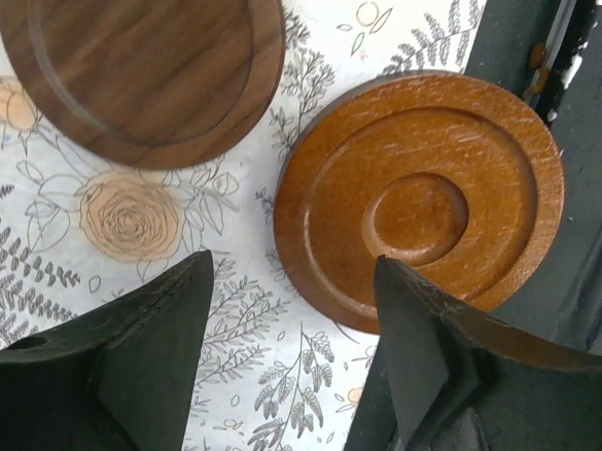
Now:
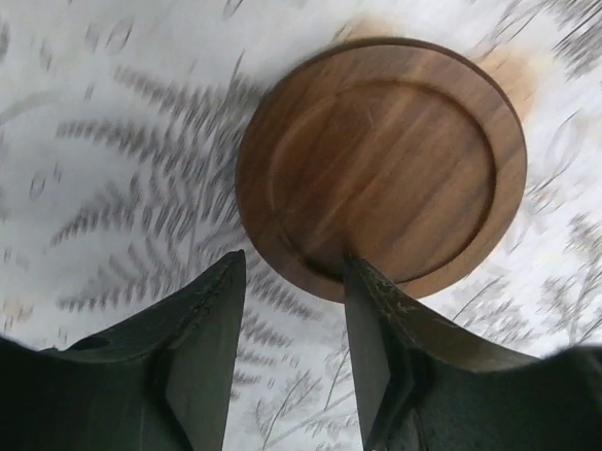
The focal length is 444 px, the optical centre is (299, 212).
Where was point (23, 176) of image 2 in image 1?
out of view
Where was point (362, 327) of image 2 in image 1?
on the gripper
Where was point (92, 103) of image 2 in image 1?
out of view
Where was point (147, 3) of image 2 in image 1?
out of view
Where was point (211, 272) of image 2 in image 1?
on the gripper
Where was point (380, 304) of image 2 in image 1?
on the gripper
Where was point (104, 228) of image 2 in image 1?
out of view
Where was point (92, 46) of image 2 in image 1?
out of view
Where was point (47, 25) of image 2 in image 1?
out of view
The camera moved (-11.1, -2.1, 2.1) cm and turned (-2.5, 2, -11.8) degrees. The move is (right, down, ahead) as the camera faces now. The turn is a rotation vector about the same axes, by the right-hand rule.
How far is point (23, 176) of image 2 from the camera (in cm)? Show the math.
Same point in image 1: out of view, so can't triangulate
Depth ≈ 14.6 cm
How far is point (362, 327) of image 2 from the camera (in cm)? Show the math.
Same point in image 1: it moves with the camera, so can't triangulate
Depth ≈ 10.4 cm
